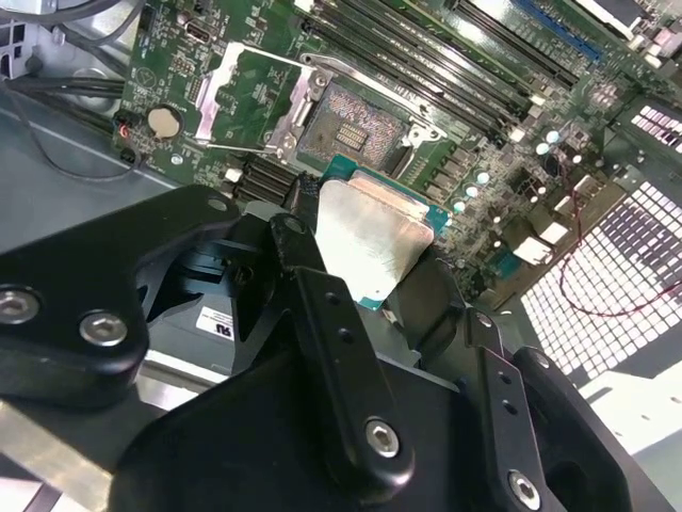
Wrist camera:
Check whether the cpu cover seen at [250, 96] lies at a greater depth than point [389, 433].

Yes.

Is point [103, 299] in front of point [473, 216], as seen from the camera?

Yes.

From this vantage point, how far off is point [448, 173]? Measure in centimetres.

Around 29.2 centimeters.

